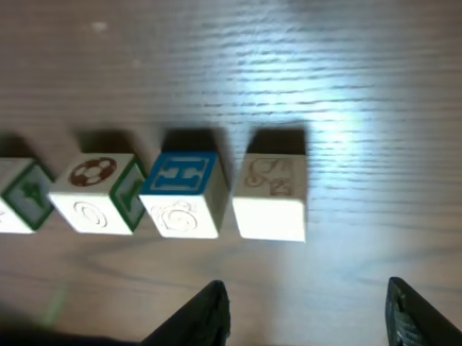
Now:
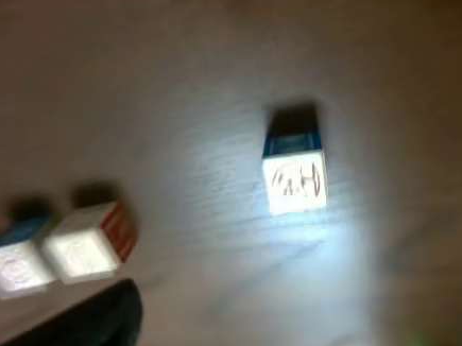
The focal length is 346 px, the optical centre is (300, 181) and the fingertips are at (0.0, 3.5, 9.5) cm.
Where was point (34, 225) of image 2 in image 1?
[197, 168]
